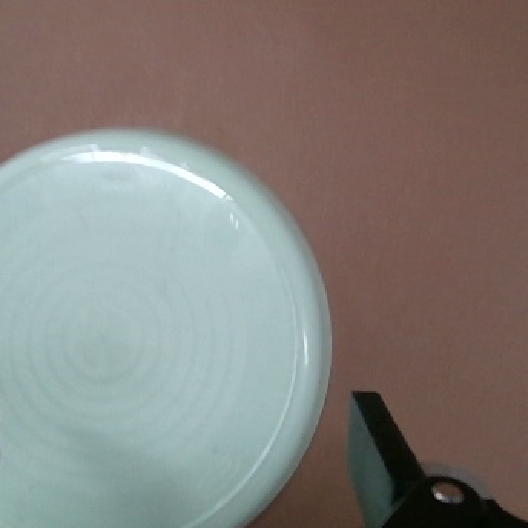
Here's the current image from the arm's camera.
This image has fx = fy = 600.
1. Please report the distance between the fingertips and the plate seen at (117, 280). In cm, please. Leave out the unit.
8.7
